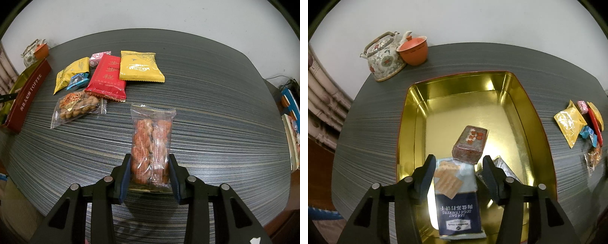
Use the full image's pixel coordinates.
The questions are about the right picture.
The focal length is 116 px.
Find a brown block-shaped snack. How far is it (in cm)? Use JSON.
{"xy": [470, 144], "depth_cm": 12.6}
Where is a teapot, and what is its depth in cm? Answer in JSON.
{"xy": [385, 58], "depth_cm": 22.4}
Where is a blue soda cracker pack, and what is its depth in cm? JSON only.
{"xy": [458, 202], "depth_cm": 11.4}
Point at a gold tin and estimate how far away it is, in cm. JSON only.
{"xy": [407, 120], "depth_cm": 15.5}
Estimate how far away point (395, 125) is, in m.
0.196
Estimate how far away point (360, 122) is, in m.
0.216
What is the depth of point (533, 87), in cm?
20.2
